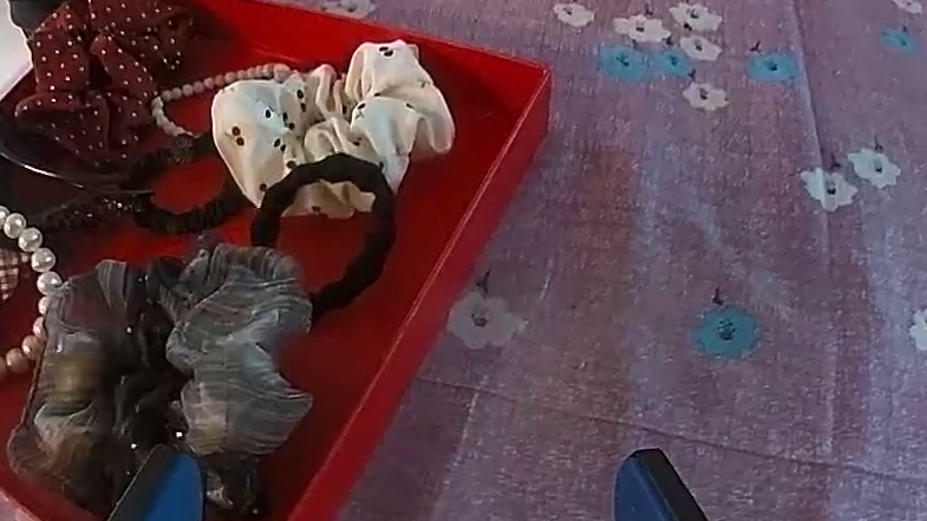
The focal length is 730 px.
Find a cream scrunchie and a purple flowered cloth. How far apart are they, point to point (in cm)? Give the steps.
Cream scrunchie: at (383, 114), depth ≈ 27.0 cm
Purple flowered cloth: at (848, 232), depth ≈ 26.1 cm
Offset in the image plane ≈ 19.7 cm
Depth offset = 27.0 − 26.1 = 0.9 cm
Total distance = √(offset in the image plane² + depth offset²) = √(19.7² + 0.9²) = 19.7 cm
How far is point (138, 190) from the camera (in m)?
0.296
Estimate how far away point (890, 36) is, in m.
0.330
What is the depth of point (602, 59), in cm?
32.9
